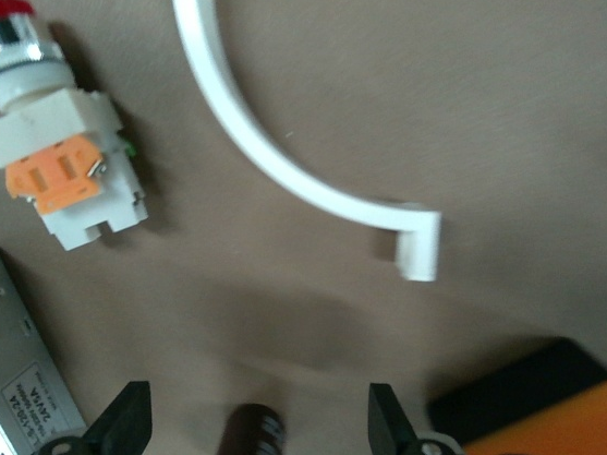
Input: If I crop the image to keep only what lies right of the gripper, will the silver power supply still be in the crop?
Output: no
Input: After the wrist spins the camera 180 degrees about its viewing axis, where does the silver power supply appear, right or left?
Output: right
